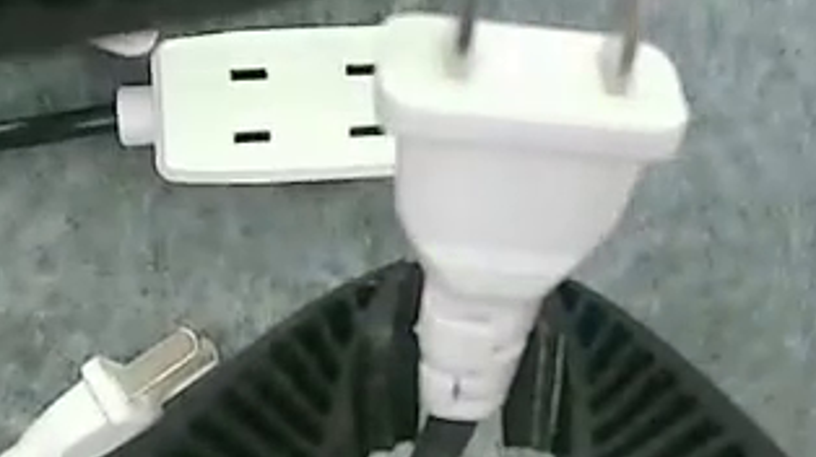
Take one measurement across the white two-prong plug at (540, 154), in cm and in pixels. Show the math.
Physical span ≈ 2.1 cm
Edges: (399, 169), (678, 141)
Span in pixels = √((678 − 399)² + (169 − 141)²) = 280 px
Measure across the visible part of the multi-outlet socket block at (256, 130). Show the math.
Physical span ≈ 2.9 cm
Edges: (251, 31), (260, 184)
Span in pixels = √((260 − 251)² + (184 − 31)²) = 153 px
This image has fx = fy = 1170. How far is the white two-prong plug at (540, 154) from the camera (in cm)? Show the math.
Depth = focal length × physical span ÷ span in pixels = 1170 × 2.1 ÷ 280 = 8.8 cm
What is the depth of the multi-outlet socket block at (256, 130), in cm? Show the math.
Depth = focal length × physical span ÷ span in pixels = 1170 × 2.9 ÷ 153 = 22.2 cm
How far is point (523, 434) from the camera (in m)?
0.12
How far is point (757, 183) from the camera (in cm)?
28.3
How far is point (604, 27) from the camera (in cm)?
26.9
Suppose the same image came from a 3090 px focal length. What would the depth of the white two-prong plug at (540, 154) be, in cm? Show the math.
Depth = focal length × physical span ÷ span in pixels = 3090 × 2.1 ÷ 280 = 23.2 cm
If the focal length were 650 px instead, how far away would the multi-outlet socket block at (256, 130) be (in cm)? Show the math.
Depth = focal length × physical span ÷ span in pixels = 650 × 2.9 ÷ 153 = 12.3 cm
